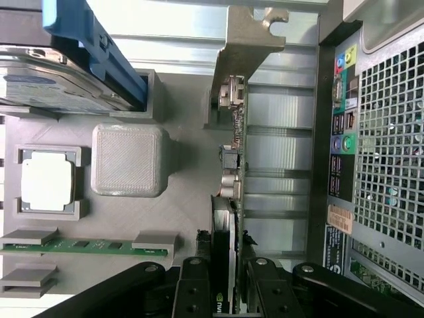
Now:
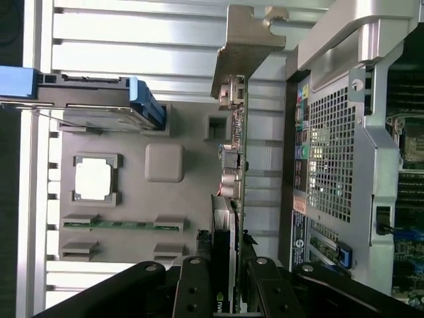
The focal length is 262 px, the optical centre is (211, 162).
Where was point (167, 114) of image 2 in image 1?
[149, 89]
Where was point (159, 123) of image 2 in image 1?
[136, 100]
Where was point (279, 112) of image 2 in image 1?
[307, 89]
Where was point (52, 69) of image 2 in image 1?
out of view
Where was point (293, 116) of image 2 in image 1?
[330, 94]
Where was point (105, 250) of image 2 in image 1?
[65, 280]
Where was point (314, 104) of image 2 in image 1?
[367, 72]
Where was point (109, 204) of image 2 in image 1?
[71, 216]
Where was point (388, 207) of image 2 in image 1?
out of view
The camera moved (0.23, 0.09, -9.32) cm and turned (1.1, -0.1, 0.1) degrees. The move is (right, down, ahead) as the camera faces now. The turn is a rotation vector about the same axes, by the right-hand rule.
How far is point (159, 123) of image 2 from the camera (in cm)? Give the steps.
In image 1: (136, 100)
Lens distortion: small
Corrected for the turn = (136, 100) rotated by (-1.1, 0.1, -0.1) degrees = (137, 105)
Shift in x = 137 - 159 = -22 px
Pixels from centre = 137 - 211 = -74 px
Depth = (focal length * move right - pixels from centre * move ahead) / shift = (262 * 0.23 - (-74) * (-9.32)) / (-22) = (60.26 - 689.68) / (-22) = -629.42 / (-22) = 28.6 cm
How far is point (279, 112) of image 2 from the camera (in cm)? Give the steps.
In image 1: (307, 89)
Lens distortion: small
Corrected for the turn = (307, 89) rotated by (-1.1, 0.1, -0.1) degrees = (307, 94)
Shift in x = 307 - 279 = 28 px
Pixels from centre = 307 - 211 = 96 px
Depth = (focal length * move right - pixels from centre * move ahead) / shift = (262 * 0.23 - 96 * (-9.32)) / 28 = (60.26 - (-894.72)) / 28 = 954.98 / 28 = 34.1 cm
